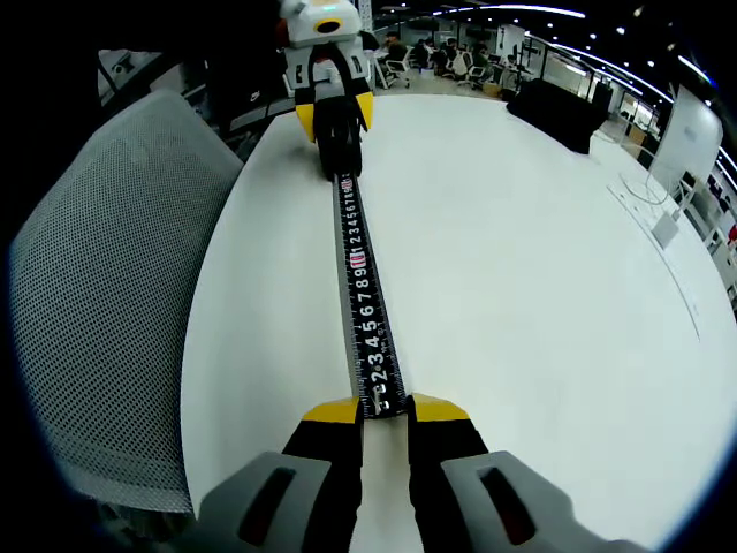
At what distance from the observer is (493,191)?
226 mm

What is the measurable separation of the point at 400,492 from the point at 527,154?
424 mm

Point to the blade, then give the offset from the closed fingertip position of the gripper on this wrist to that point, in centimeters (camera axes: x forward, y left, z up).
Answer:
(359, 289), offset (2.8, 1.5, 5.7)

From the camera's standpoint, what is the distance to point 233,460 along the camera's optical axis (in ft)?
0.33

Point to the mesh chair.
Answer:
(105, 289)

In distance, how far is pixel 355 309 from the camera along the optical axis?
0.15m

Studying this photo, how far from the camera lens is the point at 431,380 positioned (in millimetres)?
130

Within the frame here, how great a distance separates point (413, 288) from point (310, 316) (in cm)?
7.2

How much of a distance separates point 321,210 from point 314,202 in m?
0.02

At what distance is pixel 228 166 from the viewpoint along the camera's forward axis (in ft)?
0.96

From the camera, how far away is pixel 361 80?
210 mm

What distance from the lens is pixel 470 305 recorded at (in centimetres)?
15.5

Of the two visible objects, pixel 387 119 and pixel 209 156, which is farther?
pixel 387 119

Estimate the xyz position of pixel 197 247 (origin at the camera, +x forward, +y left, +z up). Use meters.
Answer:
(0.227, 0.210, 0.042)

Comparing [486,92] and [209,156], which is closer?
[209,156]

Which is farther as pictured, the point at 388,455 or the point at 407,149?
the point at 407,149

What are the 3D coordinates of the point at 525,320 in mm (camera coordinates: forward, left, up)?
(145, -102, -26)

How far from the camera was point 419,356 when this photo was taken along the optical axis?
0.14 m

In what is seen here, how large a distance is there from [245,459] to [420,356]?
0.420 ft
